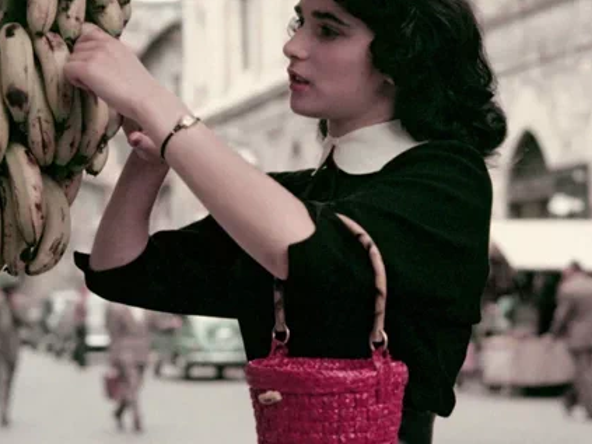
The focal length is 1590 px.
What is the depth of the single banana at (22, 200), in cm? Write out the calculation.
Edge pixels: (15, 142), (34, 246)
Physical span ~ 16.1 cm
Span in pixels = sqrt((34 - 15)**2 + (246 - 142)**2) = 106 px
Depth = focal length * physical span / span in pixels = 1590 * 16.1 / 106 = 241.5 cm
